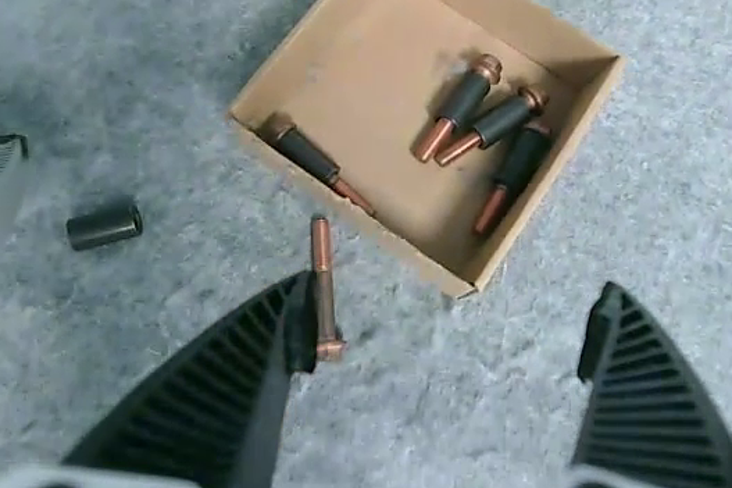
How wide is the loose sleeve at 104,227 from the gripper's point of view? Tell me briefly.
The loose sleeve at 104,227: about 2 cm.
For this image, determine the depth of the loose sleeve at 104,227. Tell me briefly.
Depth: 33 cm.
